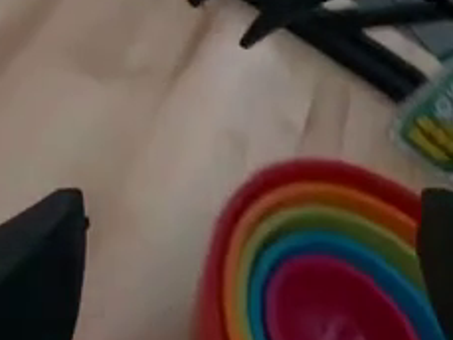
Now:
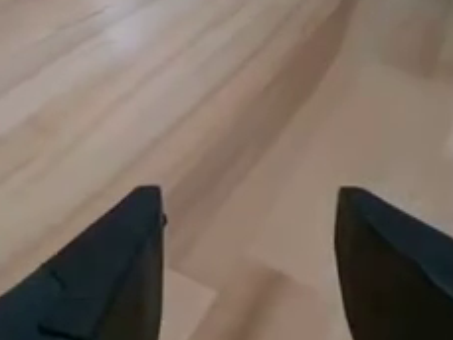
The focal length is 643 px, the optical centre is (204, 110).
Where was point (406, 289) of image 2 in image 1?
on the gripper
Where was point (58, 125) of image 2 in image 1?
out of view
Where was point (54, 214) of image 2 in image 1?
out of view
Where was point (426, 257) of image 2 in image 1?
on the gripper
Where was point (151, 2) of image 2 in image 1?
out of view
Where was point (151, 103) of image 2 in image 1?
out of view
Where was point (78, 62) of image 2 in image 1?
out of view
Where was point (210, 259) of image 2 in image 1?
out of view
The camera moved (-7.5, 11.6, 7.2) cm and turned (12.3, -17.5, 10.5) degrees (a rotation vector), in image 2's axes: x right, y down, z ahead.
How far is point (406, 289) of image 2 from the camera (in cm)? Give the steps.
Same point in image 1: it moves with the camera, so can't triangulate
Depth by eye ≈ 8.0 cm
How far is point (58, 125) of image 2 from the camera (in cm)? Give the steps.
Same point in image 1: out of view, so can't triangulate
Depth by eye ≈ 34.2 cm
